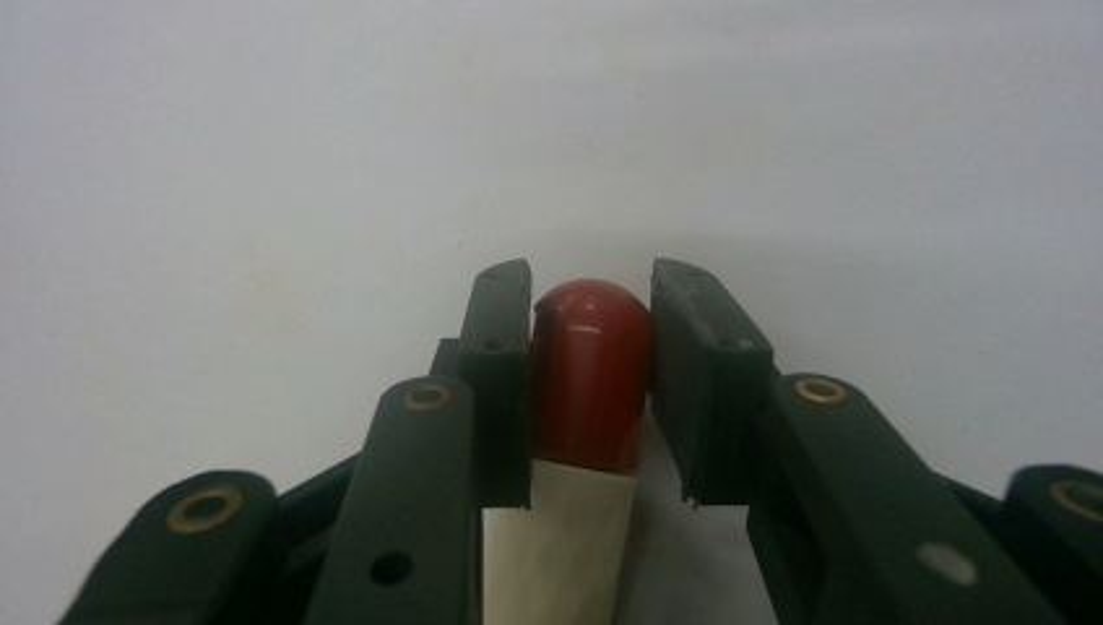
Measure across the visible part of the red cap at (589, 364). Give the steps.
Real size ≈ 3.0 cm
Opposite edges: (578, 464), (599, 283)
Apparent size = √((599 - 578)² + (464 - 283)²) = 182 px
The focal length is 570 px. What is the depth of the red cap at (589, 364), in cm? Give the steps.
Depth = focal length · real size / apparent size = 570 · 3.0 / 182 = 9.4 cm
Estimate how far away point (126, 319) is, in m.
0.171
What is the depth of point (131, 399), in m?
0.159
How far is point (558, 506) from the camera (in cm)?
8.9
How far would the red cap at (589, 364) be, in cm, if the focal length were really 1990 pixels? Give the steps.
Depth = focal length · real size / apparent size = 1990 · 3.0 / 182 = 32.8 cm
